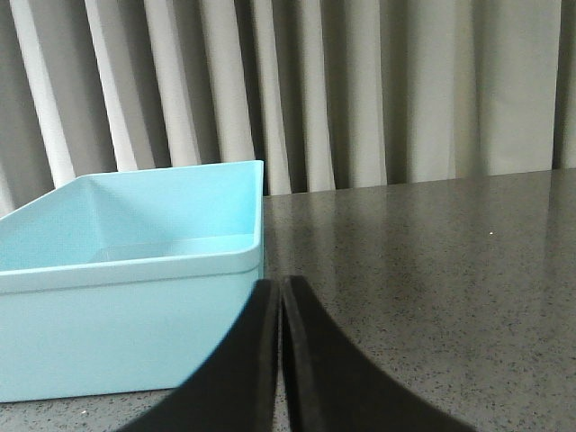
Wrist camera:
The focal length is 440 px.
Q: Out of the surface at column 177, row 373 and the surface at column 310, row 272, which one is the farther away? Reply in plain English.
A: the surface at column 310, row 272
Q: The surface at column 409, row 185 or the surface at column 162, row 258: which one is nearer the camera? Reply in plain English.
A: Pretty sure it's the surface at column 162, row 258.
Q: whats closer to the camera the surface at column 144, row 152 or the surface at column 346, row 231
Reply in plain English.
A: It looks like the surface at column 346, row 231 is nearer.
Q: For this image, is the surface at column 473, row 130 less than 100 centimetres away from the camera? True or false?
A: True
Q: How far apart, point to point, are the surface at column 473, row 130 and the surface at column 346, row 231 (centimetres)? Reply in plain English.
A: About 36 centimetres, straight-line.
